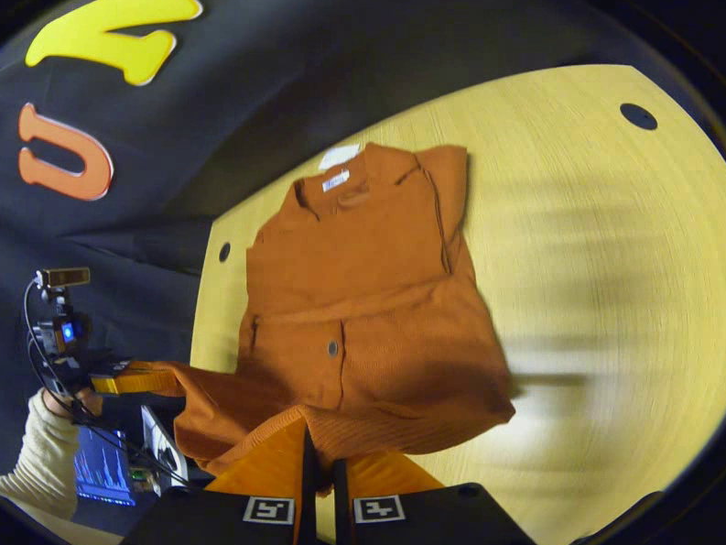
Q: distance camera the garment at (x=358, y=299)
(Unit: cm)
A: 33.2cm.
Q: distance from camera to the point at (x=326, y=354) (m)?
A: Roughly 0.344m from the viewpoint.
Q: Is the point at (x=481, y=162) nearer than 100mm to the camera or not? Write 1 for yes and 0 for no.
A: 0
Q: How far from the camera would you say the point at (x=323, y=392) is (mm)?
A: 325mm.
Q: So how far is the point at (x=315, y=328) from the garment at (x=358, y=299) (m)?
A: Roughly 0.084m.
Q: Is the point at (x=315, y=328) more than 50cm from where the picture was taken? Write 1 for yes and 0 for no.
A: 0
